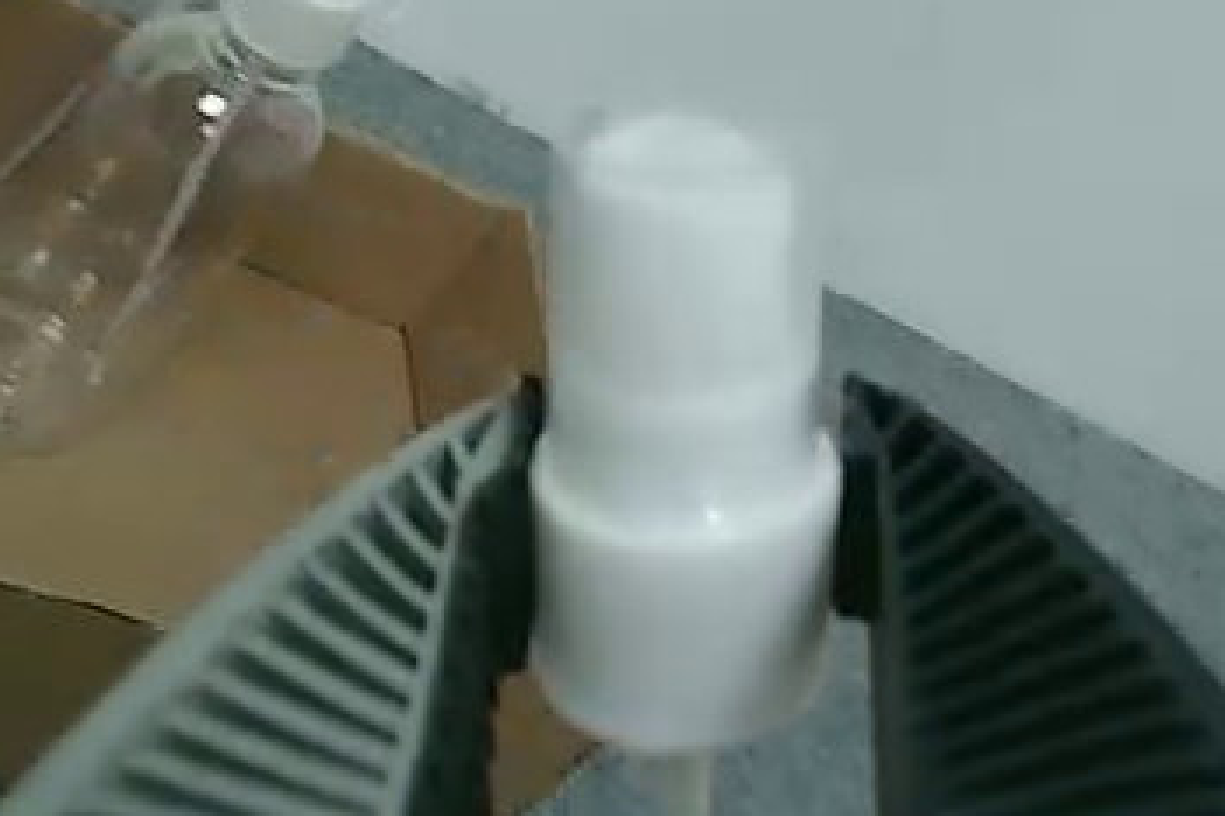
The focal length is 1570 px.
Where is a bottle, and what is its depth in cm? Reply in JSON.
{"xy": [92, 243], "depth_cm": 32.2}
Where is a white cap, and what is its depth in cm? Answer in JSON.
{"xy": [684, 478], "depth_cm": 11.4}
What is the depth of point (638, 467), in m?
0.12
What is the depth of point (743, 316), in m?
0.11
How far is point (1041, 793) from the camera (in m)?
0.09
